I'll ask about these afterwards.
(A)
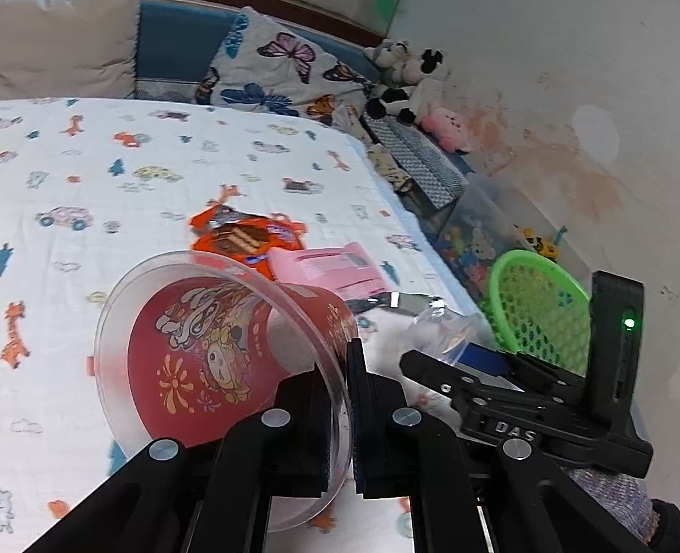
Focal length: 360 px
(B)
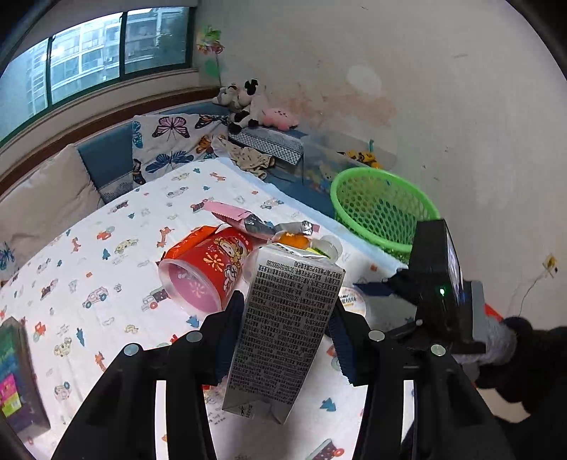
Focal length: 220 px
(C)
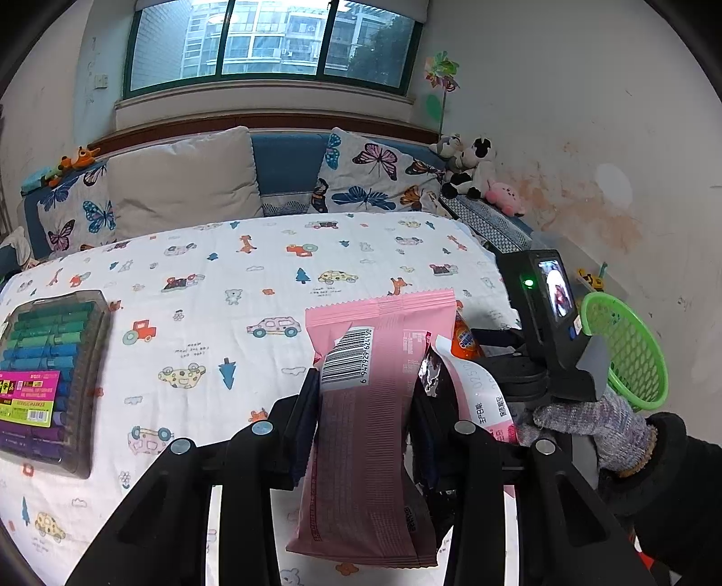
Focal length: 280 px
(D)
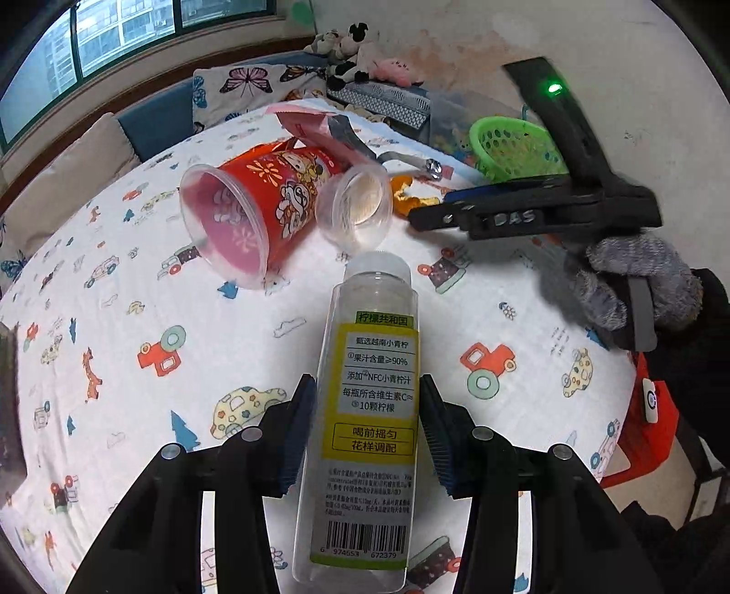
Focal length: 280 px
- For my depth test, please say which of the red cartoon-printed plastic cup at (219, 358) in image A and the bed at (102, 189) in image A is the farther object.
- The bed
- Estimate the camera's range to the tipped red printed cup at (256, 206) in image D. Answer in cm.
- 14.0cm
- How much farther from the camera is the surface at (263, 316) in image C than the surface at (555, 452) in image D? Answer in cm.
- 22.0cm
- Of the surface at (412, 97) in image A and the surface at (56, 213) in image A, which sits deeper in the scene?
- The surface at (412, 97) in image A
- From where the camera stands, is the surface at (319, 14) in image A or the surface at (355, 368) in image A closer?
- The surface at (355, 368) in image A
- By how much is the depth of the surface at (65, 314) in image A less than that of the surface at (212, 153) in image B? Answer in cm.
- 86.5cm
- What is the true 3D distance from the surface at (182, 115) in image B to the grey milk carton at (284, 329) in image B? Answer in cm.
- 126.0cm
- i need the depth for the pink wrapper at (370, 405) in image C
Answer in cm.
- 10.0cm
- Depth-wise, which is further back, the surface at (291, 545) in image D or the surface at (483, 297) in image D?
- The surface at (483, 297) in image D
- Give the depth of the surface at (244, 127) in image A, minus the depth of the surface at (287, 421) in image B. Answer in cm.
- 29.4cm
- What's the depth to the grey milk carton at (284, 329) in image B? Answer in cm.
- 9.7cm
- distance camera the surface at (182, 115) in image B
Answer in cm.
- 96.2cm
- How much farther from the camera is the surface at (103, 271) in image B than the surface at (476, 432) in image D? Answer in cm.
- 19.3cm
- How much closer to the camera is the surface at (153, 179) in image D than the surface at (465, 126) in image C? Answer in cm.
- 98.8cm
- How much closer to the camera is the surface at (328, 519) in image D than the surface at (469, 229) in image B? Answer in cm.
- 72.9cm
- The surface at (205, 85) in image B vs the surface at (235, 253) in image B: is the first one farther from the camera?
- Yes
